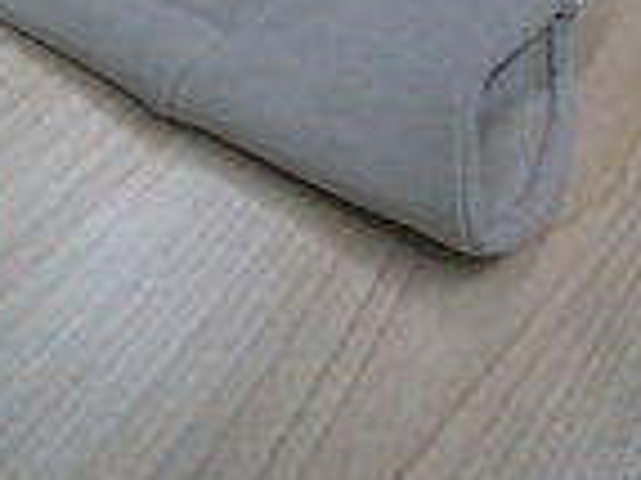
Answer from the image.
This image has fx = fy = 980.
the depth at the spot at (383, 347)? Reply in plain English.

About 14.3 cm.

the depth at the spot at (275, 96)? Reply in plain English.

About 16.0 cm.

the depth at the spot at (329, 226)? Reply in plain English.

About 15.6 cm.

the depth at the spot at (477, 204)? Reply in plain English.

About 14.9 cm.

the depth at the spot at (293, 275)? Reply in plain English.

About 14.9 cm.

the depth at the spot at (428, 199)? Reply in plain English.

About 14.8 cm.

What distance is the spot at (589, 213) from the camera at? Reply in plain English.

Roughly 16.4 cm from the viewpoint.

